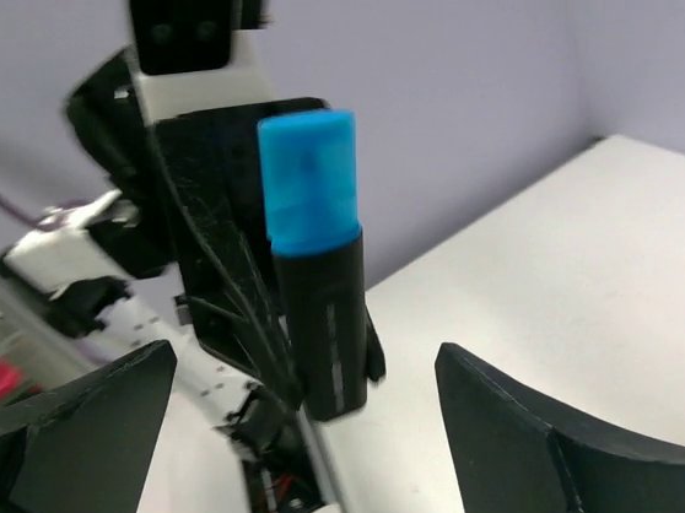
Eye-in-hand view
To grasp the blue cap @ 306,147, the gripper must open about 26 millimetres.
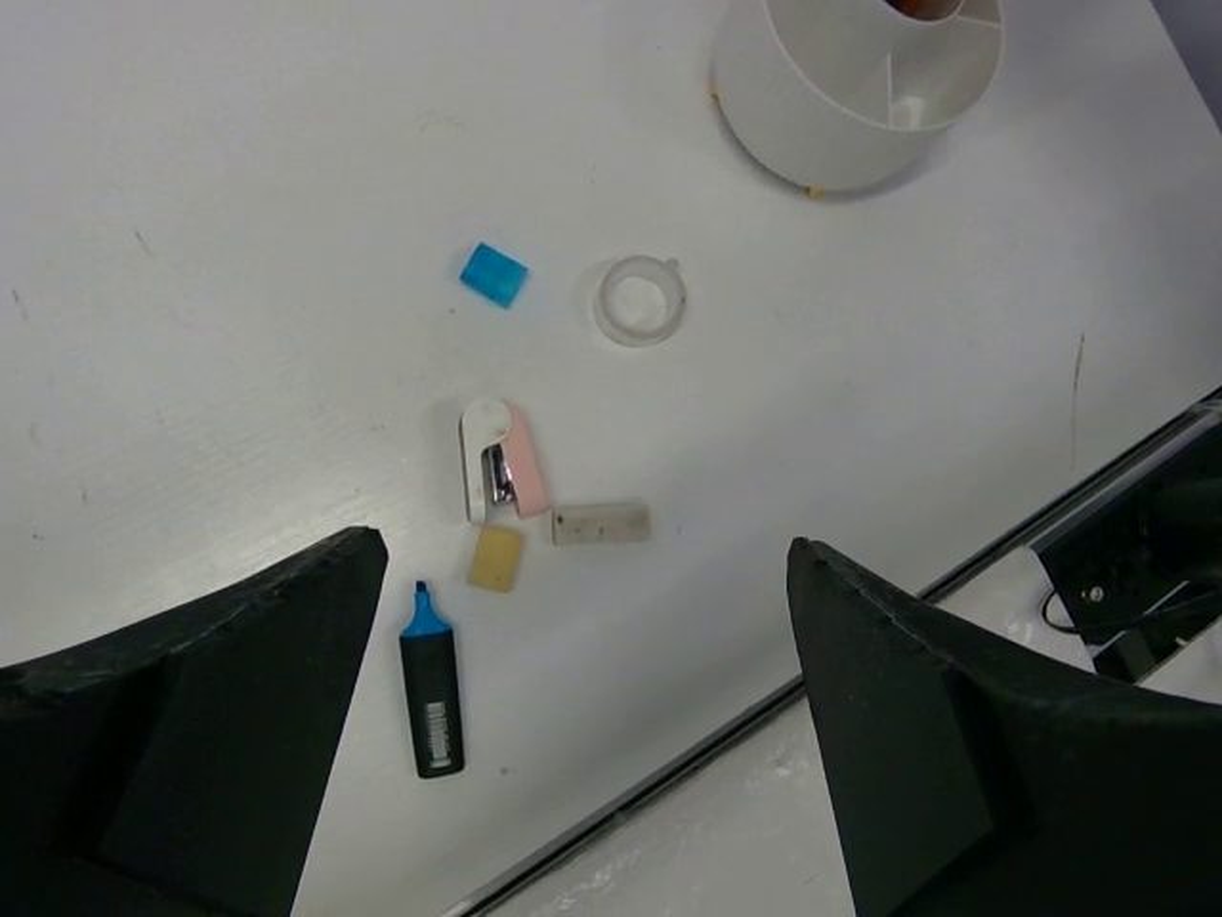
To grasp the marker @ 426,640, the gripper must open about 26 millimetres.
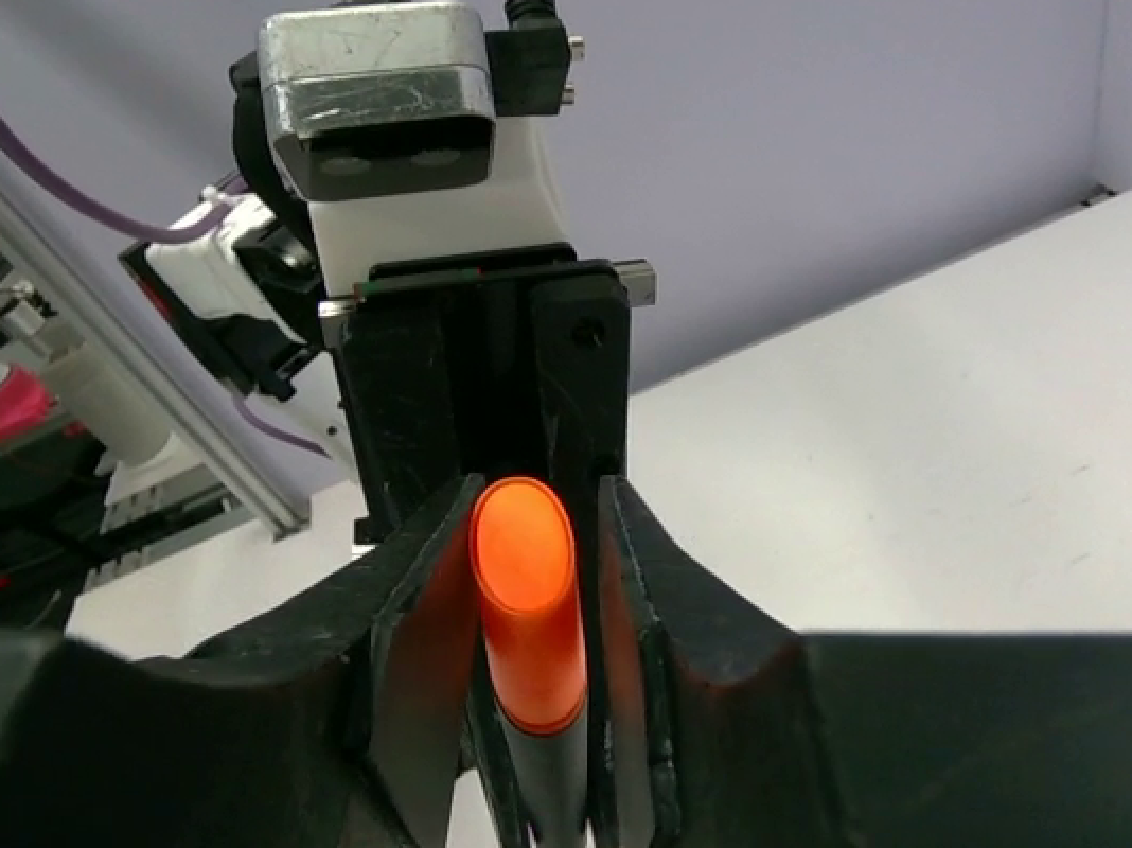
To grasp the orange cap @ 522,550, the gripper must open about 14 millimetres.
